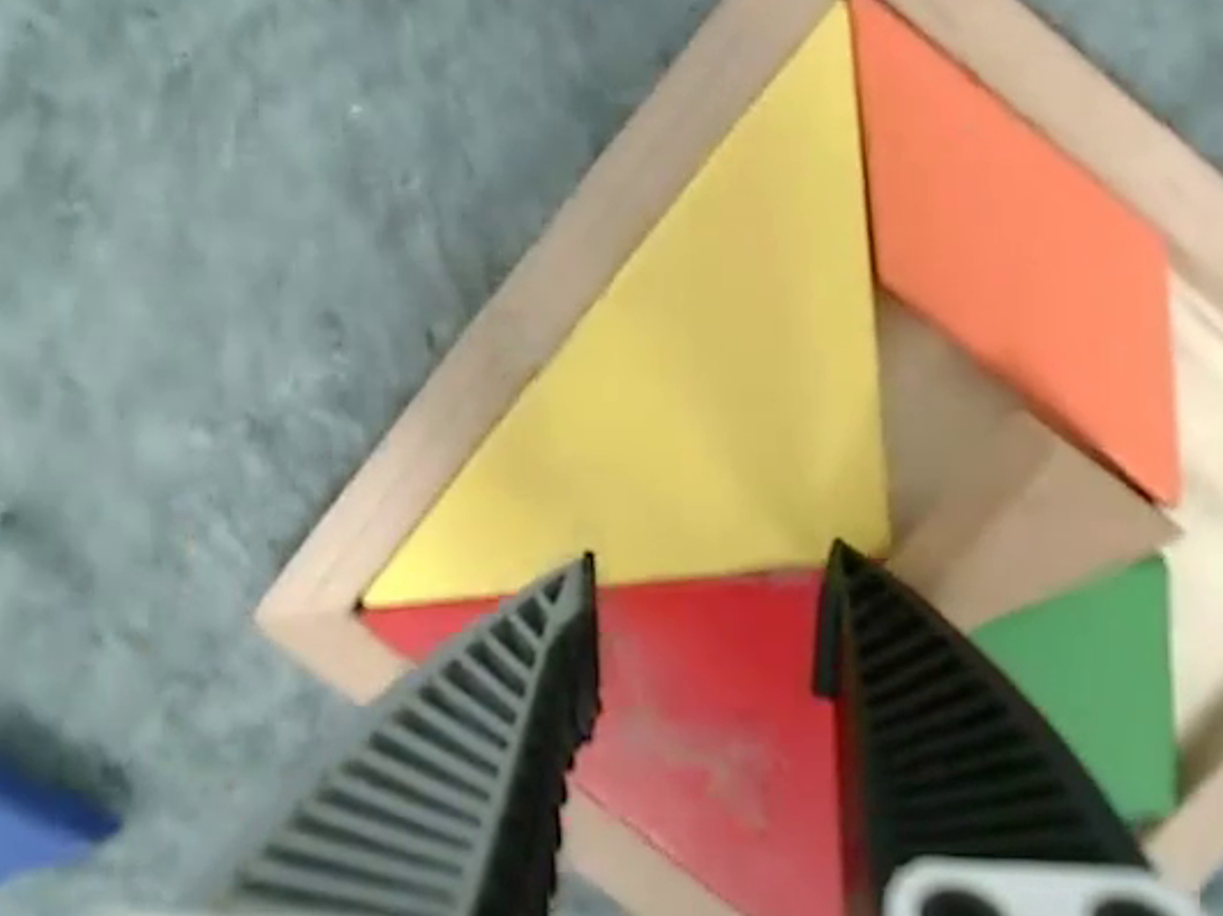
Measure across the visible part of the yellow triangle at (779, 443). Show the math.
Physical span ~ 4.6 cm
Edge pixels: (598, 299), (887, 529)
Apparent span = sqrt((887 - 598)**2 + (529 - 299)**2) = 369 px
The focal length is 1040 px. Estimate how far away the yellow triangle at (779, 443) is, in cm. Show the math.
Distance from the camera = focal length * physical span / apparent span = 1040 * 4.6 / 369 = 13.0 cm
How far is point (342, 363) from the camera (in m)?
0.135
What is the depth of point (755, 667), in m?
0.135
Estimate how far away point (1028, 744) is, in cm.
9.4
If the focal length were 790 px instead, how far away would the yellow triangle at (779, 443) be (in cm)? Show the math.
Distance from the camera = focal length * physical span / apparent span = 790 * 4.6 / 369 = 9.8 cm
